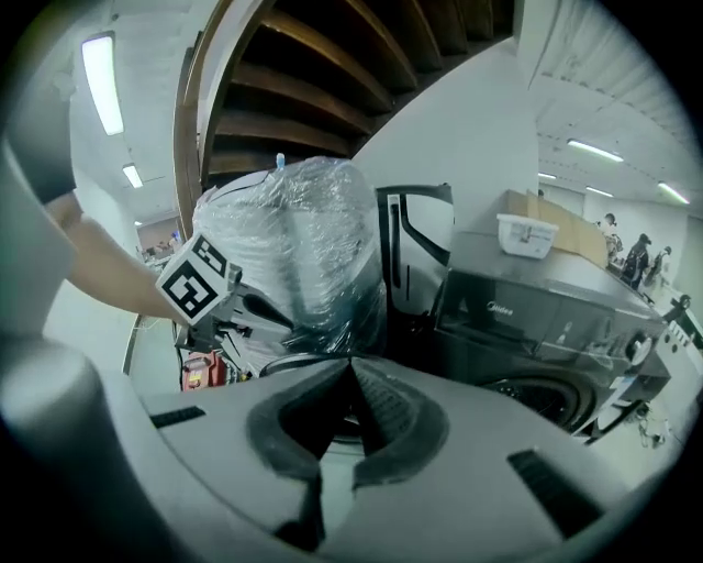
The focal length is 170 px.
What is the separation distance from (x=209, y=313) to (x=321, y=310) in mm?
253

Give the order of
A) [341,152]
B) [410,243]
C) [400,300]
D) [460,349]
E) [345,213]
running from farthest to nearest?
[341,152] → [400,300] → [410,243] → [345,213] → [460,349]

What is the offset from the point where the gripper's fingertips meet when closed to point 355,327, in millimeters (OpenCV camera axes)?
(20, 95, 391)

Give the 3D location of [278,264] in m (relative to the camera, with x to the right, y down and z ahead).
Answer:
(-0.152, -0.031, 0.329)

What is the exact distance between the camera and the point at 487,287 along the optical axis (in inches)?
9.01

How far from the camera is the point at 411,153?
43.93 inches

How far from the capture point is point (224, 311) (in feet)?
0.558

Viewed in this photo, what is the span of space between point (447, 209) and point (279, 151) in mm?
1229

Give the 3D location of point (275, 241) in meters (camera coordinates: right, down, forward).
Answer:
(-0.151, -0.075, 0.308)

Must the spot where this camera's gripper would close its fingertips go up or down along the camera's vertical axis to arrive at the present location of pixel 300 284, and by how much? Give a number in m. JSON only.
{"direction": "up", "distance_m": 0.042}

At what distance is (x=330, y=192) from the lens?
1.119ft

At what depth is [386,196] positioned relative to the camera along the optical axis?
903mm

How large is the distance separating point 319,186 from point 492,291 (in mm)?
383

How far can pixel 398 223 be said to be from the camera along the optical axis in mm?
920

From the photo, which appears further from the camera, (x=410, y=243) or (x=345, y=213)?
(x=410, y=243)

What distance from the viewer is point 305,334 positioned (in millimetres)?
402

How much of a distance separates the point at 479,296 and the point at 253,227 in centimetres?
44.3

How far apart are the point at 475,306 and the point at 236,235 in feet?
1.637

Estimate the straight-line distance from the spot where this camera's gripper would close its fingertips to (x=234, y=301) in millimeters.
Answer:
175

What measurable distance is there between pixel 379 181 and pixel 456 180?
65.8 cm

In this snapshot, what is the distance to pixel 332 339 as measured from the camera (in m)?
0.428

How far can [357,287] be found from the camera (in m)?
0.468

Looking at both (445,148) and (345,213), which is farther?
(445,148)

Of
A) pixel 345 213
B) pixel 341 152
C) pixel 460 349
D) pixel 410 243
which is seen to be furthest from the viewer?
pixel 341 152

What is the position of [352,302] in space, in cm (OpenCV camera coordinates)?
(0.3, 6.7, 45.9)

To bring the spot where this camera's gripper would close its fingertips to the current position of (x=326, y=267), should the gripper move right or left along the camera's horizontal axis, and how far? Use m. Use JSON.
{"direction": "left", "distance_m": 0.047}

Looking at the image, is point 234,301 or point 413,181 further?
point 413,181
